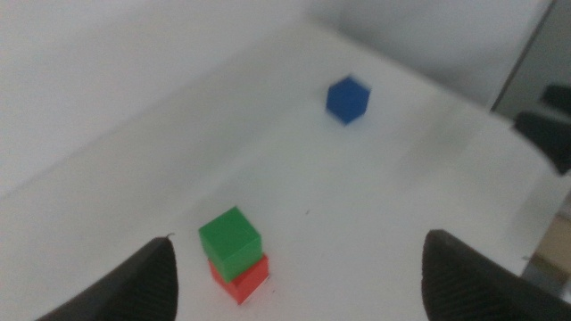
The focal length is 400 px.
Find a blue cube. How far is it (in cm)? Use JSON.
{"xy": [348, 94], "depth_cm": 65.5}
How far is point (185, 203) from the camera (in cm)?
58.9
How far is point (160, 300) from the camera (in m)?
0.104
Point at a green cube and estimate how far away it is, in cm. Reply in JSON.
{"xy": [230, 239], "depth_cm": 43.3}
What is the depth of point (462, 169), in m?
0.616
